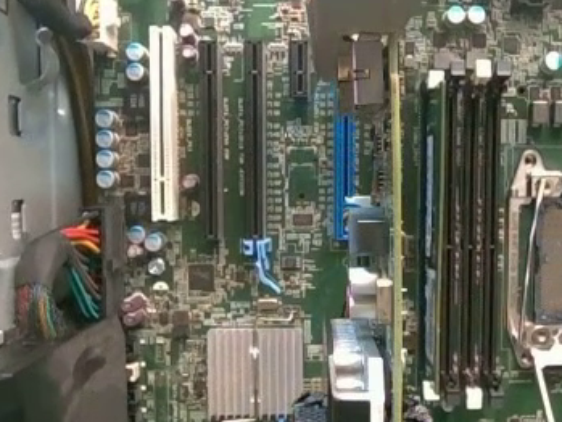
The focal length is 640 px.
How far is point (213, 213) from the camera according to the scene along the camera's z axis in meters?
0.297

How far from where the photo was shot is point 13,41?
243 millimetres

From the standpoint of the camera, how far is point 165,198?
0.288 meters

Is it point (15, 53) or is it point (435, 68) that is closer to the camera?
point (15, 53)

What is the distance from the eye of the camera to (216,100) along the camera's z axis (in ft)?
0.966

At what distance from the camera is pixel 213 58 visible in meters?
0.290

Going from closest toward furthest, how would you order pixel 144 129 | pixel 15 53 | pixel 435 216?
1. pixel 15 53
2. pixel 435 216
3. pixel 144 129

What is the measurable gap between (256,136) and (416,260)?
0.308 feet

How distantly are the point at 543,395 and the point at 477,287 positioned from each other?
0.056 meters

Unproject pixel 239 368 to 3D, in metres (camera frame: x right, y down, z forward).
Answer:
(-0.019, 0.074, 0.298)

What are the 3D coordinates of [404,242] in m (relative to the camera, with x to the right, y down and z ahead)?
(0.058, 0.015, 0.294)

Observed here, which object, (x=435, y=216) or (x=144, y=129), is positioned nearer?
(x=435, y=216)

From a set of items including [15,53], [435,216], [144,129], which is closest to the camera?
[15,53]

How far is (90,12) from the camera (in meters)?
0.274

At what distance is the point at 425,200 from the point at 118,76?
0.153 meters

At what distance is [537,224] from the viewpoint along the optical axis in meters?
0.289

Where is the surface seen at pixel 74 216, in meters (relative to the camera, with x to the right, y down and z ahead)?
(-0.092, 0.003, 0.293)

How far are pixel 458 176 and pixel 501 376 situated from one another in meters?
0.097

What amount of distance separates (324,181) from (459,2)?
0.104 m

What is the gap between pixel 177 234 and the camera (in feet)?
0.987

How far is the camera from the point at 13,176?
0.242 meters

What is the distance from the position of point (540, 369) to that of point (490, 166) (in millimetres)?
96

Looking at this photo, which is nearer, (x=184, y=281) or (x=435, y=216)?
(x=435, y=216)
